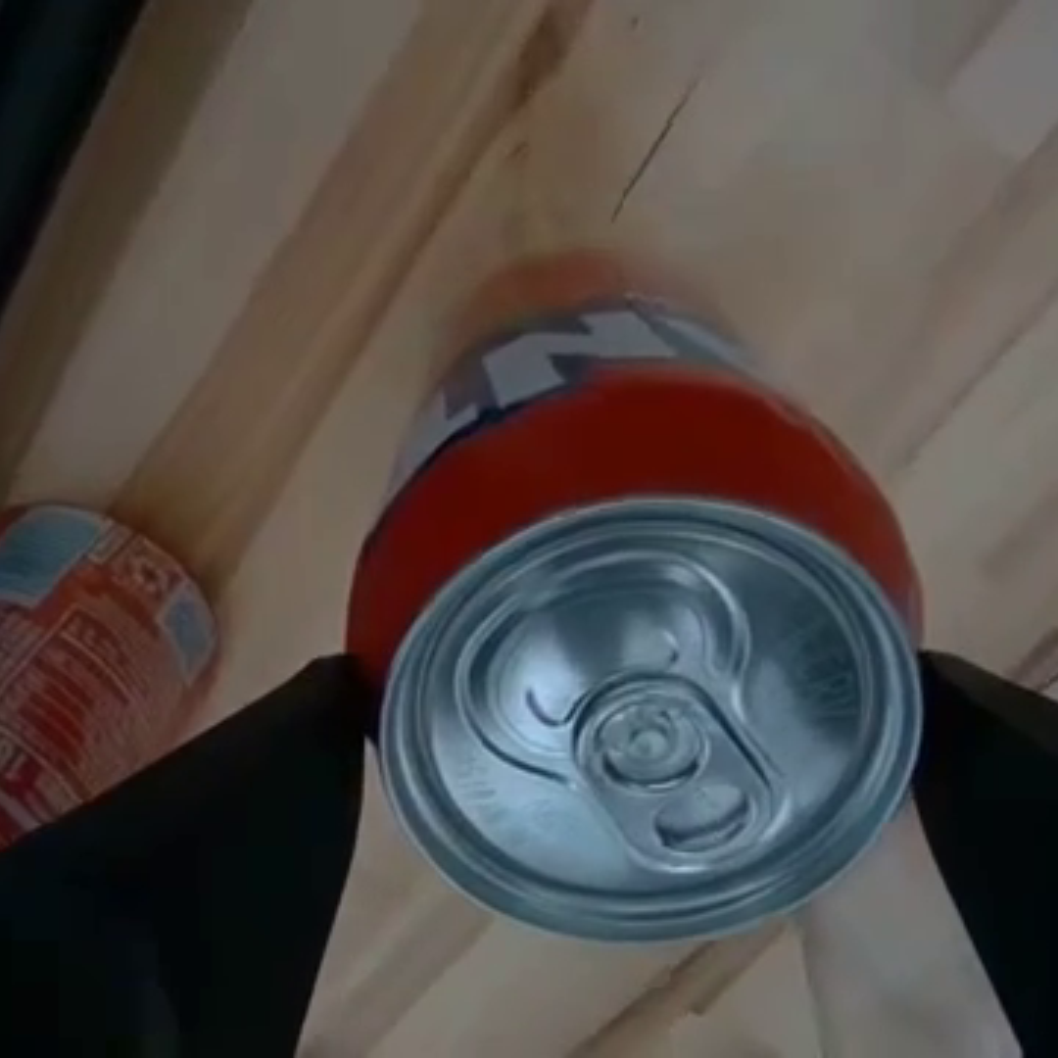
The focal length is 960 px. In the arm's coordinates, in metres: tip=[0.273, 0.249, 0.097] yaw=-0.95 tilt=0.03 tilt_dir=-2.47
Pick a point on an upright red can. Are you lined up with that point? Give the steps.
Upright red can: pixel (642, 692)
Spot straight below the gripper: (624, 705)
Offset right in the image ~ 0.001 m
Offset up in the image ~ 0.008 m
Image right, in the arm's axes = (cos(yaw), sin(yaw)) = (cos(-0.95), sin(-0.95)) = (0.582, -0.813)
Image up, in the arm's axes = (-sin(yaw), cos(yaw)) = (0.813, 0.582)
Move = offset right * image right + offset up * image up = 0.001 * (0.582, -0.813) + 0.008 * (0.813, 0.582) = (0.007, 0.004) m
New position = tip + move = (0.273, 0.249) + (0.007, 0.004) = (0.280, 0.253) m
Length of the move = sqrt(0.007**2 + 0.004**2) = 0.008 m
Lined up (within 0.02 m)? 0.008 < 0.02, so yes
